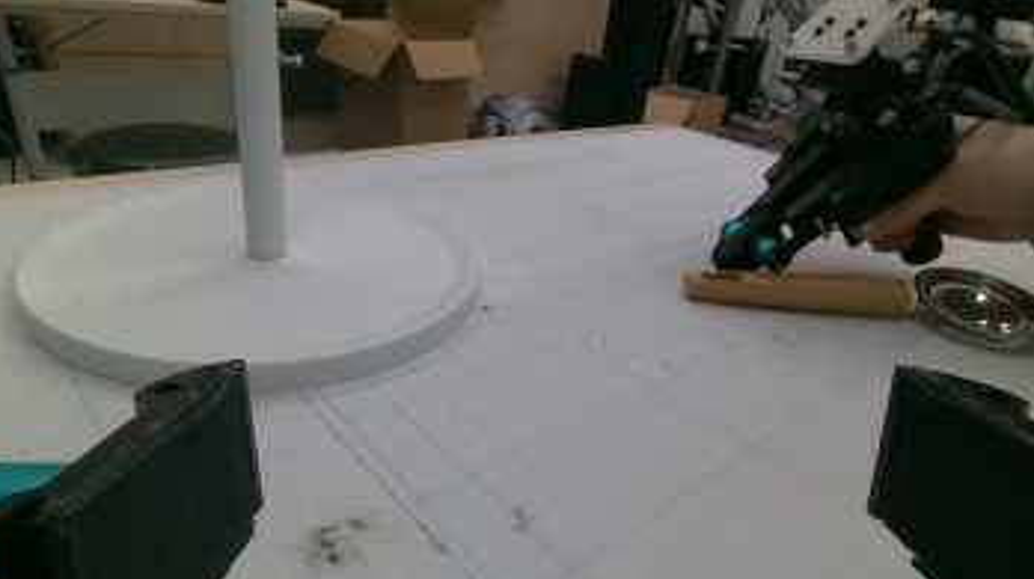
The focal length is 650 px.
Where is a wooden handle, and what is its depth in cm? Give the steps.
Position in the image: (803, 292)
Edge pixels: (684, 285), (912, 298)
Span in the image = √((912 - 684)² + (298 - 285)²) = 228 px
Physical span ≈ 12.7 cm
Distance = focal length × physical span / span in the image = 650 × 12.7 / 228 = 36.2 cm
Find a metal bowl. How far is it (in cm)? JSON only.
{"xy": [979, 307], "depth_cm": 36.2}
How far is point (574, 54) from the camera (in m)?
3.09
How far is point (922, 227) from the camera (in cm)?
36.2
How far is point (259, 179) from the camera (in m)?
0.29
